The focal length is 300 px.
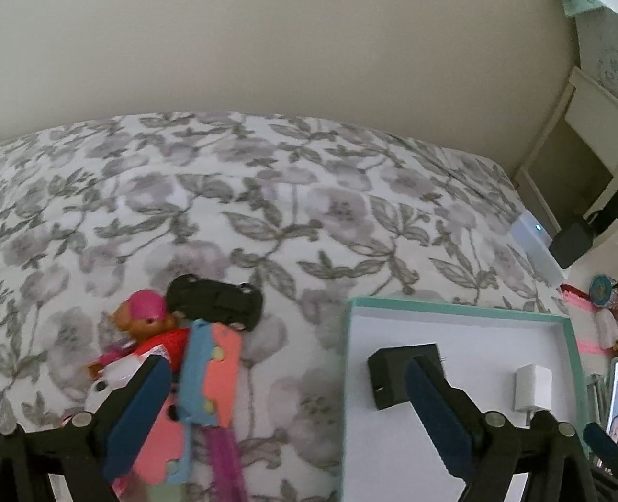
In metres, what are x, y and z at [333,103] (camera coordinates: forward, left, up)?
(0.441, -0.044, 0.244)

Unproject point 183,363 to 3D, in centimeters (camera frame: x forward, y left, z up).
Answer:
(16.8, 8.1, -7.2)

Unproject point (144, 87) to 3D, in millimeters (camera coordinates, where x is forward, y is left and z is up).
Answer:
(385, 267, 285)

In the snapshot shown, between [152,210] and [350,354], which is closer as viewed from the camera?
[350,354]

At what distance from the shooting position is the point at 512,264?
12.38 inches

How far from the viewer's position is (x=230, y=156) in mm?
342

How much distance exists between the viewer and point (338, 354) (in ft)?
0.72

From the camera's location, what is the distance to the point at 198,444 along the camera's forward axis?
0.16 m

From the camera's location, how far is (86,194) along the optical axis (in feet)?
0.91

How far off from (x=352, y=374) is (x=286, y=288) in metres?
0.09

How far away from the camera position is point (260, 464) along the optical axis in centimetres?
16.1

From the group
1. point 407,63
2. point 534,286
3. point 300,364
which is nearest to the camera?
point 300,364

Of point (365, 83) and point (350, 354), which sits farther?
point (365, 83)

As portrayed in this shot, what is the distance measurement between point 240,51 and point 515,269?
491mm

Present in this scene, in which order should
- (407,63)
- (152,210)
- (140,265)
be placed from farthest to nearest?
(407,63) → (152,210) → (140,265)

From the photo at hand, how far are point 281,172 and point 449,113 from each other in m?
0.34

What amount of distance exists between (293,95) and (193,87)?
164 millimetres

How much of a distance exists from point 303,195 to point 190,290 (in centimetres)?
15.4

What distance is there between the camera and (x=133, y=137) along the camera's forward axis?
0.35 m

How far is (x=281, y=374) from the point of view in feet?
0.67

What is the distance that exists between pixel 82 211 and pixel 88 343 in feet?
0.50

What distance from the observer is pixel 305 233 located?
0.930 feet

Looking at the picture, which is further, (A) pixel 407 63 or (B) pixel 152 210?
(A) pixel 407 63
